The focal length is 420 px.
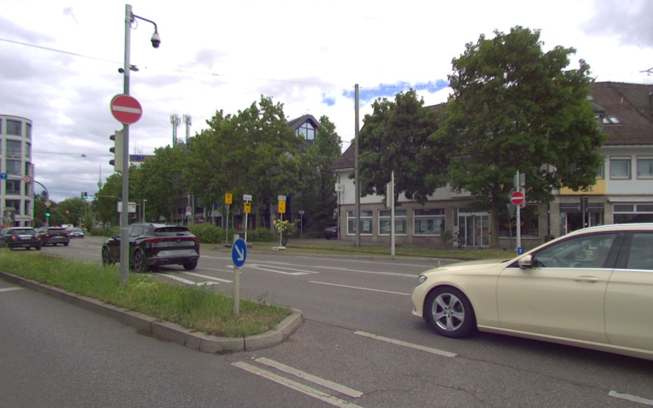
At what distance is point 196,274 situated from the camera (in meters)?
13.1

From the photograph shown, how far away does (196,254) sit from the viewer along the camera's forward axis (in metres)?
12.4

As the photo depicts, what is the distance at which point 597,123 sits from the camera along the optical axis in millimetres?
19343

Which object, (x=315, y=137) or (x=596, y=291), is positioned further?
(x=315, y=137)

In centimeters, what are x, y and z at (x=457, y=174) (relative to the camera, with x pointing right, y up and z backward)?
(673, 146, -2158)

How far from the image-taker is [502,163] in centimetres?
2071

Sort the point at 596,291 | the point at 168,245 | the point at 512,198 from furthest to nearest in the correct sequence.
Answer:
the point at 512,198 > the point at 168,245 > the point at 596,291

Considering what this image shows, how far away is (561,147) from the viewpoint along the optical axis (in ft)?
74.9

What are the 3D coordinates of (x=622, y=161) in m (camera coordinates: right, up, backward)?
(19.34, 2.67, -27.10)

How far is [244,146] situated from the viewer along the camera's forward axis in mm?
40391

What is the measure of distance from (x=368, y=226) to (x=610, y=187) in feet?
58.4

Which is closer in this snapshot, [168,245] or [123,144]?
[123,144]

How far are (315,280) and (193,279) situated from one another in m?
3.31

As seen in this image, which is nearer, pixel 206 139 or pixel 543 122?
pixel 543 122

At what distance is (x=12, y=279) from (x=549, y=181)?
2281 centimetres

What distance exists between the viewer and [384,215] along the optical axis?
35620 mm

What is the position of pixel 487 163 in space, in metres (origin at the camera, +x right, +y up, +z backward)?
(9.33, 2.30, -24.31)

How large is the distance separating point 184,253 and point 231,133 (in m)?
30.7

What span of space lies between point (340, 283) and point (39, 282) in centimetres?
723

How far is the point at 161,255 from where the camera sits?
472 inches

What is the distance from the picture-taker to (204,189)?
180ft

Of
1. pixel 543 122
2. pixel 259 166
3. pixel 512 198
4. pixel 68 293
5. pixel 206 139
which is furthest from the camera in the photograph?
pixel 206 139

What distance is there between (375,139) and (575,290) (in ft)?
70.5
